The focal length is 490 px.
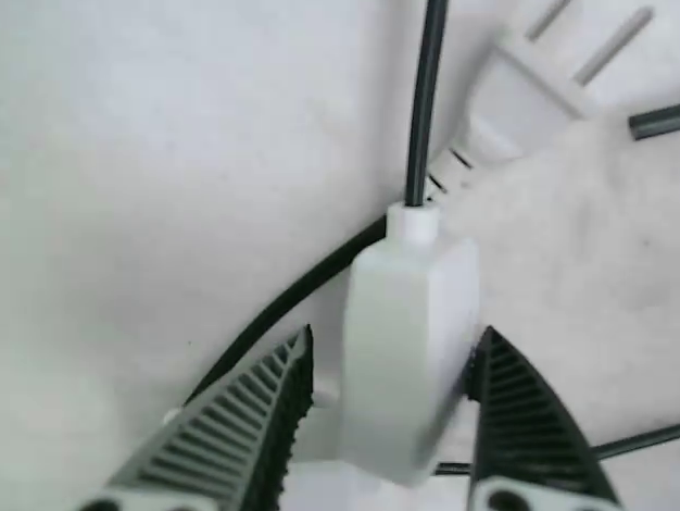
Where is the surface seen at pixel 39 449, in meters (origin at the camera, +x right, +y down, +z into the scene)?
(-0.077, 0.050, 0.126)

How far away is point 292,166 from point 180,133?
0.069ft

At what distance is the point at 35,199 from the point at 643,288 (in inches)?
4.98

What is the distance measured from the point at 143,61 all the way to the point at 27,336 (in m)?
0.07

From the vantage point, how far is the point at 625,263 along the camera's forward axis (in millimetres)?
106

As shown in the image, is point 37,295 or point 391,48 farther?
point 37,295

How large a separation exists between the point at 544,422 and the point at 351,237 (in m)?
0.05

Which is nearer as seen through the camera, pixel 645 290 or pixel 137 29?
pixel 137 29

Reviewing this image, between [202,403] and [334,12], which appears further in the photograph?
[202,403]

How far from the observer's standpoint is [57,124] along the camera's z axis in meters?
0.09

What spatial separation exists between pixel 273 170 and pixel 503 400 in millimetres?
65

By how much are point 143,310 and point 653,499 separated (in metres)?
0.15

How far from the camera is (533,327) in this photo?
0.11 metres

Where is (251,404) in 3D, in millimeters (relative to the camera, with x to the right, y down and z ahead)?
(-18, 30, 99)

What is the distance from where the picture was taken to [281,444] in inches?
3.98

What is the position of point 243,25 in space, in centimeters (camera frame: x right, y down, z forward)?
(-1.6, -3.7, 8.0)

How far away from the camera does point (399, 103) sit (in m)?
0.09

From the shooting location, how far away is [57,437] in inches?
4.89

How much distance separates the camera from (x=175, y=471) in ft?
0.28

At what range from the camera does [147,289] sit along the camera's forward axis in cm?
10.5

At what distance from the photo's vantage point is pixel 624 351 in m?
0.12
